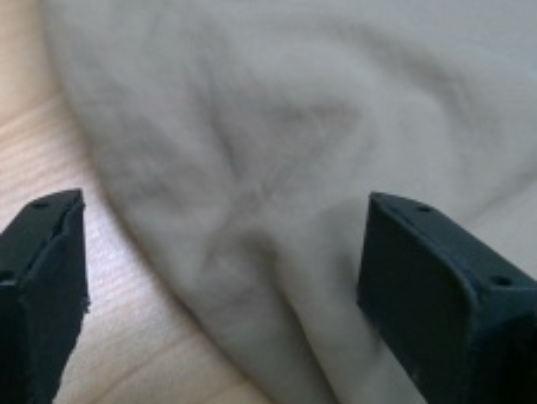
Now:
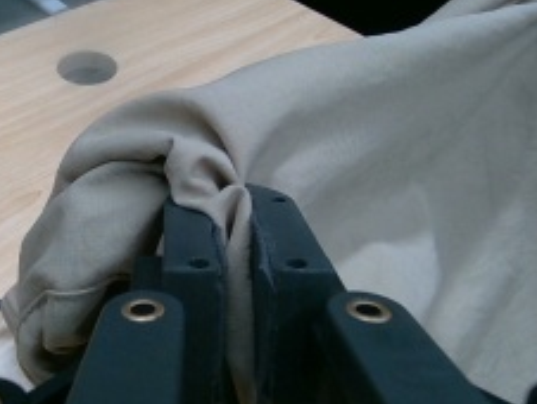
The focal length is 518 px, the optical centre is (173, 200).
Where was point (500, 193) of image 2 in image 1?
out of view
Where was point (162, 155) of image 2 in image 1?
moved
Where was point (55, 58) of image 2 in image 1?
out of view
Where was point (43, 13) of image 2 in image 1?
out of view
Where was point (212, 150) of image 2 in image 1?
moved
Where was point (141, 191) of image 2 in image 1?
moved
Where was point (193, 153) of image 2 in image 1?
moved
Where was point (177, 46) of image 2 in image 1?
out of view
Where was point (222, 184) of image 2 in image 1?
moved
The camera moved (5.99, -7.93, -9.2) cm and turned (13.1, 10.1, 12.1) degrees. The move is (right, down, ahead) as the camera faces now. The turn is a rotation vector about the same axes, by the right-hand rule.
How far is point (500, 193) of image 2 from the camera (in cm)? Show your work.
Same point in image 1: out of view, so can't triangulate
Estimated depth: about 18.7 cm
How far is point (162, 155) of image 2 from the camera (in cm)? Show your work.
Same point in image 1: it moved, so can't triangulate
Estimated depth: about 10.9 cm
